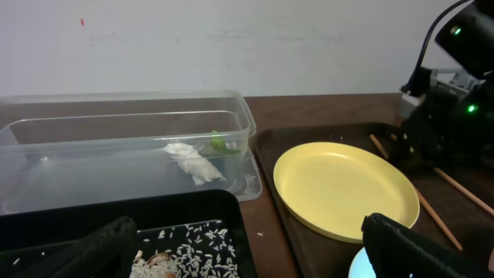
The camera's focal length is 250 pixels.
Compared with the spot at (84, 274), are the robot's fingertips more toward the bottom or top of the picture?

top

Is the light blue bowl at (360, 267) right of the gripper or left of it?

right

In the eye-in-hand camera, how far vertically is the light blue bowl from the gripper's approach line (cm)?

11.7 cm down

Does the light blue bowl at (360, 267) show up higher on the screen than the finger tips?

no

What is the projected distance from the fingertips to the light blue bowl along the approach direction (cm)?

~7.0 cm

